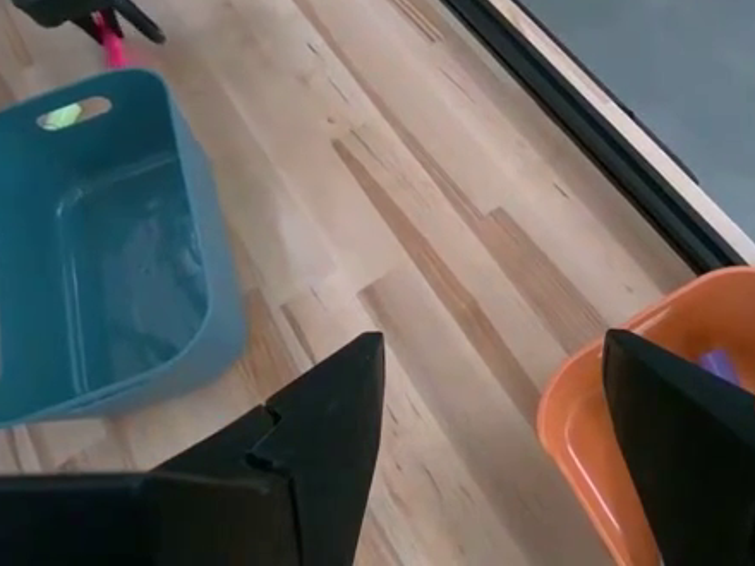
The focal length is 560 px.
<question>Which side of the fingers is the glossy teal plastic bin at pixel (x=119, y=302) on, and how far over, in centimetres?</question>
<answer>23.9 centimetres left, more or less.</answer>
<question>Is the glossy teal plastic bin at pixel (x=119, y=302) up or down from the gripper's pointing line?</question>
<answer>Move down.</answer>
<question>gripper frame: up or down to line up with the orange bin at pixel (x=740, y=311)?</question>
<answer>Move the gripper down.</answer>
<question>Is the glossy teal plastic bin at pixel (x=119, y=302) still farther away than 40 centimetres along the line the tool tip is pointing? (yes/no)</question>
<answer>no</answer>
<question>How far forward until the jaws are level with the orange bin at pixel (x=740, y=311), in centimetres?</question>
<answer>16.6 centimetres along the approach axis.</answer>
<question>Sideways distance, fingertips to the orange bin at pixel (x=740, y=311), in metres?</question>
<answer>0.141 metres right.</answer>
